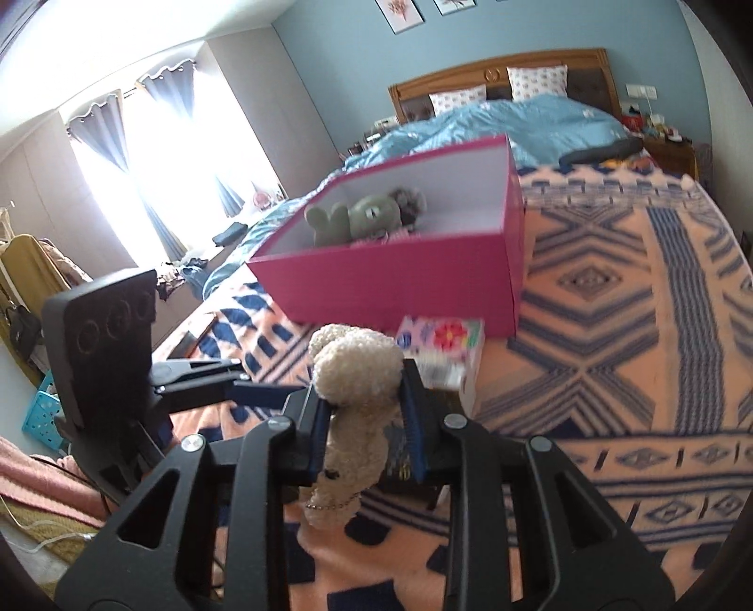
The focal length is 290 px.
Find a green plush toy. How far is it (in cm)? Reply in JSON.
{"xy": [375, 215], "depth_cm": 33.1}
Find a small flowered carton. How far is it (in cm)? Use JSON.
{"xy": [445, 348], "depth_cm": 21.6}
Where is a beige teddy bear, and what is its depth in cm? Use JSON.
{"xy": [356, 364], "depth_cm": 9.8}
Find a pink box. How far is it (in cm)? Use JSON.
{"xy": [461, 263], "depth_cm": 19.2}
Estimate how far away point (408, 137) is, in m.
1.665
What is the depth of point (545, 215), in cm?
31.9
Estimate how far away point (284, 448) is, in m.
0.071
